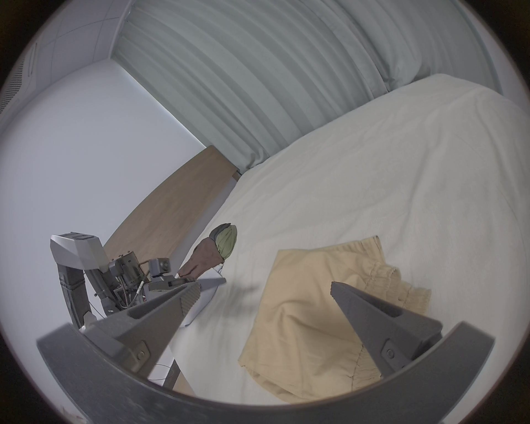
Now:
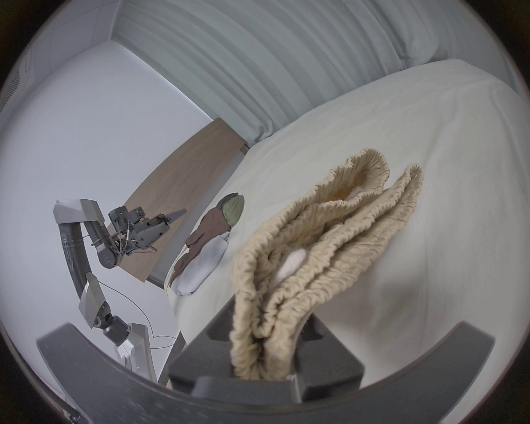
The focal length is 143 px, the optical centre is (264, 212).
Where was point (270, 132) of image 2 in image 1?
[261, 159]
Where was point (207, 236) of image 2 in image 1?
[200, 268]
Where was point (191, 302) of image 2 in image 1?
[187, 336]
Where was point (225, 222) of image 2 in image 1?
[218, 254]
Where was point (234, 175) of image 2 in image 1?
[227, 203]
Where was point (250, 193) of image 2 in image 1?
[243, 224]
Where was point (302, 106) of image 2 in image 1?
[292, 134]
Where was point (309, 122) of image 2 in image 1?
[298, 151]
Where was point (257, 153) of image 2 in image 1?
[249, 181]
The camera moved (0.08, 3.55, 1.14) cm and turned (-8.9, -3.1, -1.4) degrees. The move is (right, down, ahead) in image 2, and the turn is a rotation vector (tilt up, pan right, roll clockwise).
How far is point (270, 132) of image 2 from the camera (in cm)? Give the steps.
In image 1: (261, 159)
Lens distortion: too large to triangulate
Depth by eye ≈ 123.6 cm
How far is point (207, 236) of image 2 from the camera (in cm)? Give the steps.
In image 1: (200, 268)
Lens distortion: small
Corrected for the turn = (200, 268) rotated by (8.9, 3.1, 1.4) degrees = (211, 241)
Shift in y = 241 - 236 = 5 px, too small to triangulate
Depth by eye ≈ 53.4 cm
